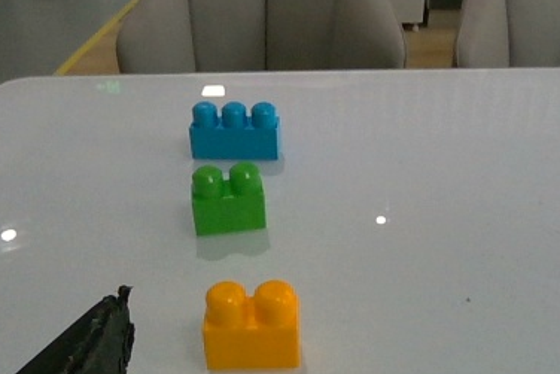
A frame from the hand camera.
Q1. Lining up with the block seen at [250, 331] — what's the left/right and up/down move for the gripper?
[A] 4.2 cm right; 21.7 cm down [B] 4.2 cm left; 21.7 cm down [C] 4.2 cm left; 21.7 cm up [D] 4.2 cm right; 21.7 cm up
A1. B

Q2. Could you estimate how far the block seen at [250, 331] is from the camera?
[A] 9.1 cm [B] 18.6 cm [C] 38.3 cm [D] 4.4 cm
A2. C

